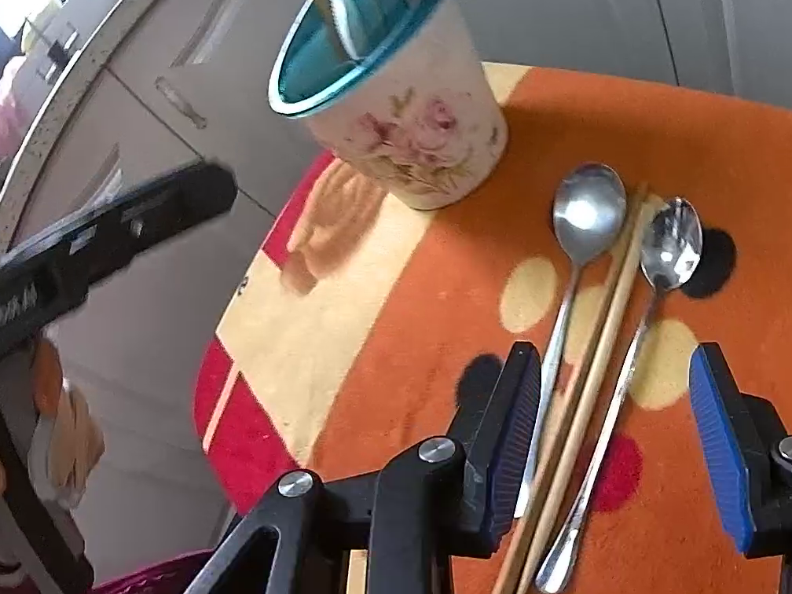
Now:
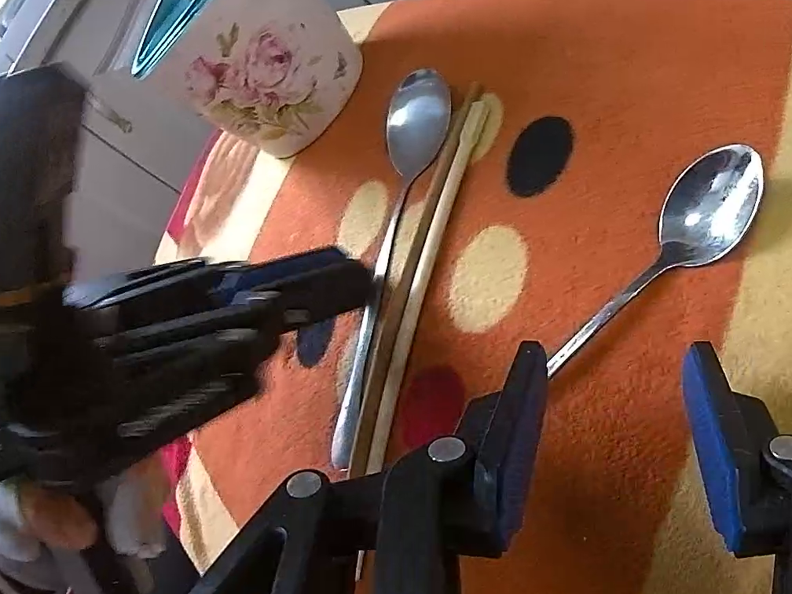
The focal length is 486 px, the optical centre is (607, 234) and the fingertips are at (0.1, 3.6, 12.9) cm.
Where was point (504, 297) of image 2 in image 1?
[677, 382]
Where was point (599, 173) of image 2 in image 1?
[758, 287]
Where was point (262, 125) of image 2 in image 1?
[413, 181]
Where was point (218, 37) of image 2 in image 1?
[392, 97]
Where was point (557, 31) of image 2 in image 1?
[717, 145]
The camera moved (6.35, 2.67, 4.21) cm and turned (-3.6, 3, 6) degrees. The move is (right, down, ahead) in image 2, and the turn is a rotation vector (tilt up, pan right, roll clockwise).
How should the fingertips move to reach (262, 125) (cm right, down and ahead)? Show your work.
Match in image 1: (413, 181)
Lens distortion: too large to triangulate
Estimated depth ≈ 21.7 cm
Right of the camera ≈ -19.4 cm
Down from the camera ≈ -6.1 cm
Offset = (right, down, depth) - fingertips = (-19.4, -6.1, 21.7) - (0.1, 3.6, 12.9) = (-19.5, -9.7, 8.8) cm
Between the fingers? no
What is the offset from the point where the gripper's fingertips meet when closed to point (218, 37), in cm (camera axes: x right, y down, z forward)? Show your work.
Match in image 1: (392, 97)
Lens distortion: too large to triangulate
Estimated depth ≈ 16.1 cm
Right of the camera ≈ -18.5 cm
Down from the camera ≈ -9.4 cm
Offset = (right, down, depth) - fingertips = (-18.5, -9.4, 16.1) - (0.1, 3.6, 12.9) = (-18.6, -13.0, 3.2) cm
Between the fingers? no
